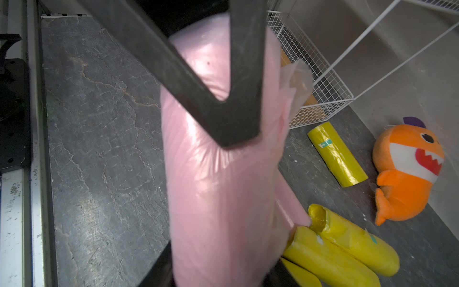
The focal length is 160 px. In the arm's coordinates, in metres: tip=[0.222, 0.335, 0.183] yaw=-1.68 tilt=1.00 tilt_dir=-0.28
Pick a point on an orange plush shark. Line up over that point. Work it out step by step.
Orange plush shark: pixel (408, 156)
Going straight down, the gripper lands at: (191, 239)
Offset right in the image ≈ 0.415 m
Offset up in the image ≈ 0.141 m
Image right, in the arm's axes = (cos(yaw), sin(yaw)) = (cos(-1.68), sin(-1.68)) = (-0.109, -0.994)
Image up, in the arm's axes = (-sin(yaw), cos(yaw)) = (0.994, -0.109)
Move = offset right · image right + offset up · image up = 0.415 · (-0.109, -0.994) + 0.141 · (0.994, -0.109) = (0.095, -0.428) m
New position = tip + move = (0.222, 0.335) + (0.095, -0.428) = (0.317, -0.093) m
Length of the move = √(0.095² + (-0.428)²) = 0.438 m
Lined up before moving (within 0.02 m)? 0.438 ≥ 0.02, so no
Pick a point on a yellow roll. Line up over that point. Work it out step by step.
Yellow roll: pixel (345, 168)
Going straight down, the gripper lands at: (191, 239)
Offset right in the image ≈ 0.291 m
Offset up in the image ≈ 0.119 m
Image right, in the arm's axes = (cos(yaw), sin(yaw)) = (cos(-1.68), sin(-1.68)) = (-0.109, -0.994)
Image up, in the arm's axes = (-sin(yaw), cos(yaw)) = (0.994, -0.109)
Move = offset right · image right + offset up · image up = 0.291 · (-0.109, -0.994) + 0.119 · (0.994, -0.109) = (0.087, -0.302) m
New position = tip + move = (0.222, 0.335) + (0.087, -0.302) = (0.309, 0.033) m
Length of the move = √(0.087² + (-0.302)²) = 0.314 m
Lined up before moving (within 0.02 m)? 0.314 ≥ 0.02, so no
